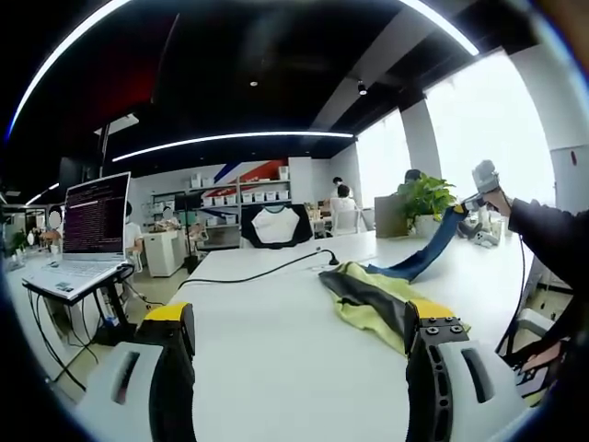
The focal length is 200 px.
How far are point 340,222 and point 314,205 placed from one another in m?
0.782

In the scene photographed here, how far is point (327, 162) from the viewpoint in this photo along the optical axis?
575.7 cm

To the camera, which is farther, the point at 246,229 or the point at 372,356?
the point at 246,229

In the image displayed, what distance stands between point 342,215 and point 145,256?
387.8cm

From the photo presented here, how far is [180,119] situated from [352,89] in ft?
10.636

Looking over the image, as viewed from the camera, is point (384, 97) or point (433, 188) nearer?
point (433, 188)

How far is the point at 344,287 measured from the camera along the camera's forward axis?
0.433m

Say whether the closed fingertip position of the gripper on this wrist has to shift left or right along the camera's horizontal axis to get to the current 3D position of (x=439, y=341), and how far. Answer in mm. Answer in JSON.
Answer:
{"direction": "right", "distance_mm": 58}

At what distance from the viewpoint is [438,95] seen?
187.2 cm

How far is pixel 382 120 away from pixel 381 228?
3.191 metres

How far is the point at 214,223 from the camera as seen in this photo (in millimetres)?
4959

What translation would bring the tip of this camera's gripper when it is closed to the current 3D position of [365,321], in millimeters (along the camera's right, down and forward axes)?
(116, 132, 170)

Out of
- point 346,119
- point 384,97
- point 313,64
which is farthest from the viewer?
point 346,119

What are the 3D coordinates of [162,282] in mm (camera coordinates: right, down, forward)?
(-2296, 1046, 2462)

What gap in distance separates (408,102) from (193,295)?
362.1cm

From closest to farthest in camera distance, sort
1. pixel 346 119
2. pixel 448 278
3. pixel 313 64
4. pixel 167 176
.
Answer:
pixel 448 278 → pixel 313 64 → pixel 346 119 → pixel 167 176

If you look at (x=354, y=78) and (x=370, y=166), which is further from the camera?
(x=370, y=166)

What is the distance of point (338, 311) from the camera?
34.6cm

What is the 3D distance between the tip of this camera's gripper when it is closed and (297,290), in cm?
38.7

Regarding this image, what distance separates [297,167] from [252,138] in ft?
5.223

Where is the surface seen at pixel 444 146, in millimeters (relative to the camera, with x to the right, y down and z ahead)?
(2051, -1028, 2062)

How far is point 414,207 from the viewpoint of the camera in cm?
93.9

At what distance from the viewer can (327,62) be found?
6.605 feet

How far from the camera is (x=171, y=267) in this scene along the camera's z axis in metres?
2.862

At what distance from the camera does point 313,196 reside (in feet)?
18.055

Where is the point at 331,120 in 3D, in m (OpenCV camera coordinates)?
(0.639, -2.079, 3.677)

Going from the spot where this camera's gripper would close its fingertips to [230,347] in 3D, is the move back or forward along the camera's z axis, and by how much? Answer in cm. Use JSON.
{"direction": "forward", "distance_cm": 12.5}
